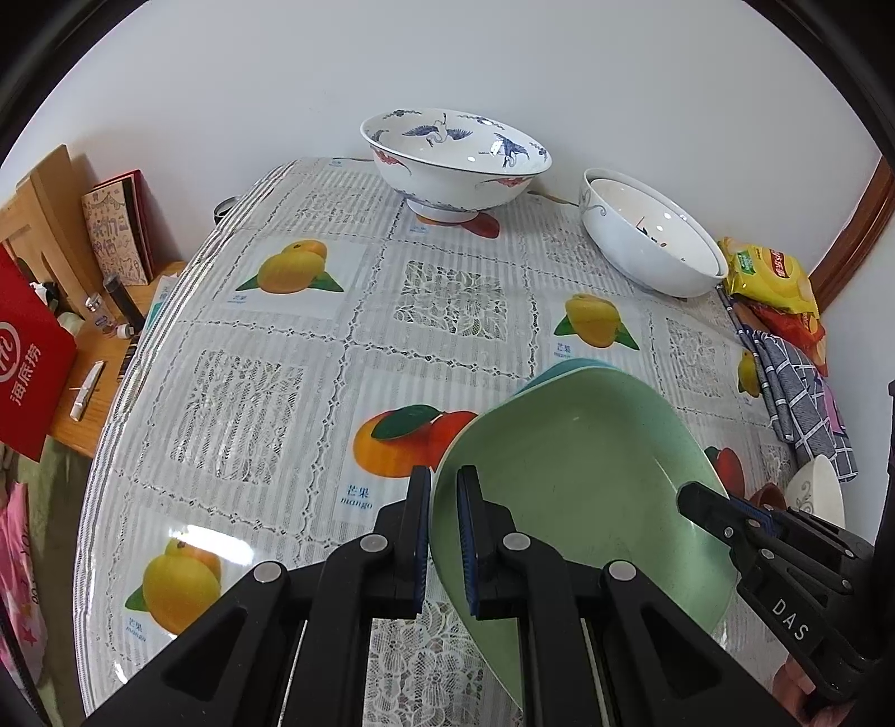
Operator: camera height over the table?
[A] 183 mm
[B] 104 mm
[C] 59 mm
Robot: A
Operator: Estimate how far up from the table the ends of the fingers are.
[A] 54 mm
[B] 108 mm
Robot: A
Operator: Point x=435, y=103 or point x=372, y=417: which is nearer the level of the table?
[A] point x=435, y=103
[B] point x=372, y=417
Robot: B
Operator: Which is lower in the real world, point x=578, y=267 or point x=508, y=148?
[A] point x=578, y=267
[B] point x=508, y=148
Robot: A
